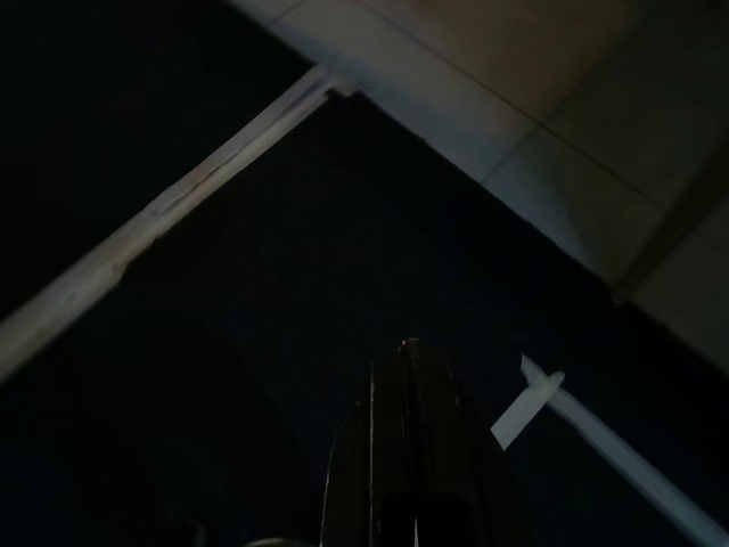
[INFO] deeper object, the surface at (x=431, y=427) vs the surface at (x=616, y=29): The surface at (x=616, y=29)
[INFO] the surface at (x=464, y=472) depth (from camera): 3 in
[INFO] more distant: the surface at (x=410, y=452) or the surface at (x=643, y=43): The surface at (x=643, y=43)
[INFO] the surface at (x=468, y=419) depth value: 3 in
[INFO] the surface at (x=379, y=393) distance from viewpoint: 3 in
[INFO] the surface at (x=468, y=419) / the surface at (x=616, y=29) distance: 43 in
